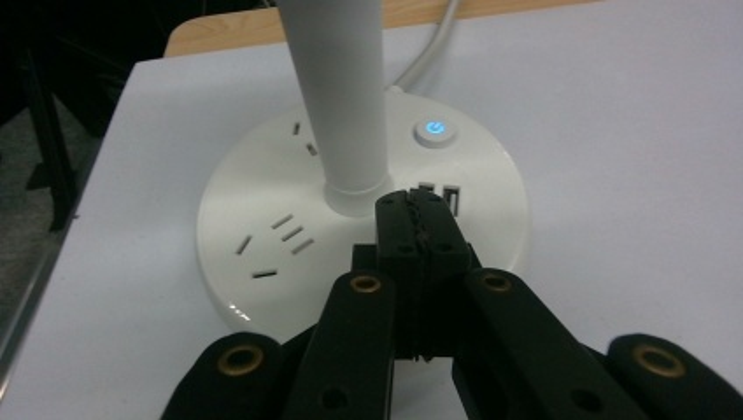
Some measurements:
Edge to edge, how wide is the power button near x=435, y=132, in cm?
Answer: 1.5 centimetres
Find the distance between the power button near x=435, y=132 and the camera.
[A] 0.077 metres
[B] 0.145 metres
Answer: [B]
